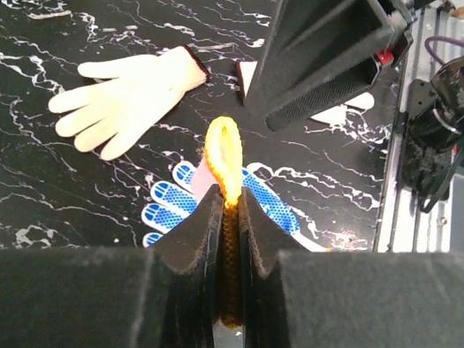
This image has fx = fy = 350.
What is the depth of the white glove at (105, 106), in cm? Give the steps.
Actual span ~ 17.9 cm
Edge pixels: (72, 136), (166, 52)
Span in the image = sqrt((166 - 72)**2 + (136 - 52)**2) = 126 px
Depth = focal length * actual span / span in the image = 350 * 17.9 / 126 = 49.7 cm
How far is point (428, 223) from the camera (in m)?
0.449
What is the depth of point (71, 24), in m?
0.530
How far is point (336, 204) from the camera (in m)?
0.446
